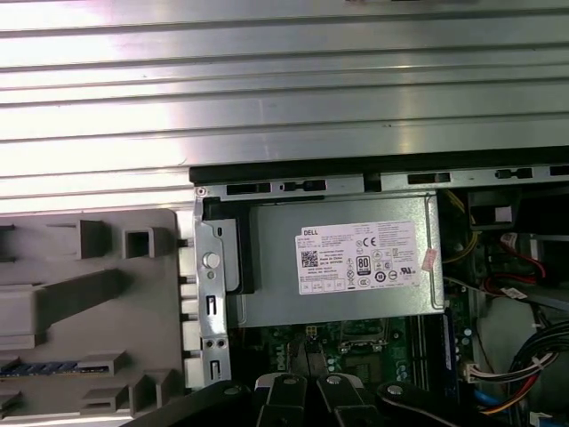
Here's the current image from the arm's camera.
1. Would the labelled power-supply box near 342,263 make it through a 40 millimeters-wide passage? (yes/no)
No.
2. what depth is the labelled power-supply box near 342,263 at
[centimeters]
22.4 centimeters.
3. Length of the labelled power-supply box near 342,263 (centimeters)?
11.1 centimeters.
